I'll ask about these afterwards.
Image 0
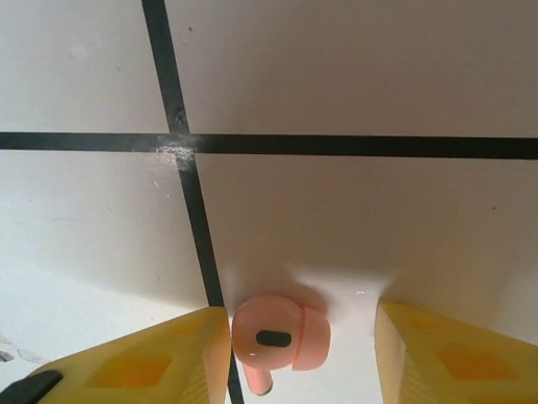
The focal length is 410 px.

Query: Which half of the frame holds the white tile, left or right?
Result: left
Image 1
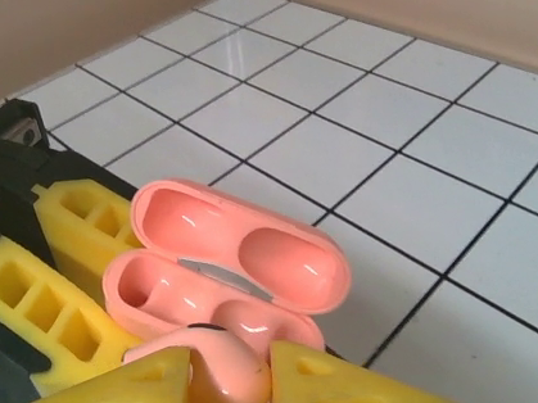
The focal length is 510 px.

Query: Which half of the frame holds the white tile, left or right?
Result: right
